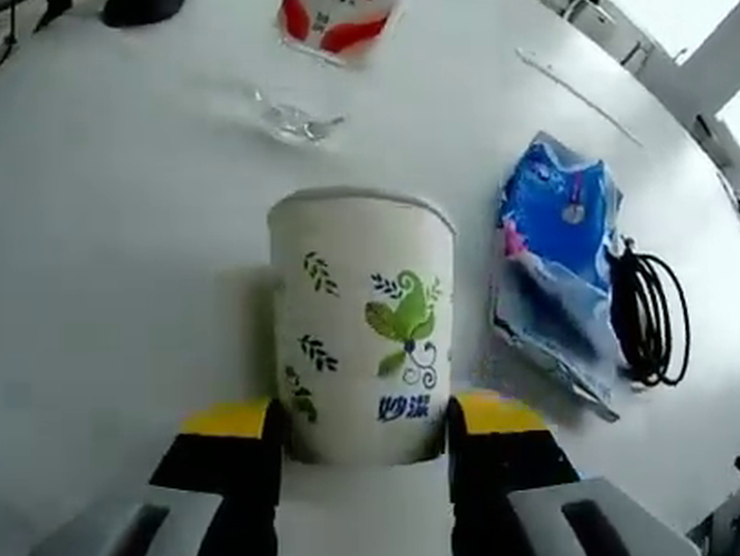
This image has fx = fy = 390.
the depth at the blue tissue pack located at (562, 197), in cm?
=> 24.3
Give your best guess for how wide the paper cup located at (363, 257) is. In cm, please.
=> 4.8
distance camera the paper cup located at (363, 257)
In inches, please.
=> 3.7
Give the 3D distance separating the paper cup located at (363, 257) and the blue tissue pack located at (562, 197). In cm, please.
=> 20.4
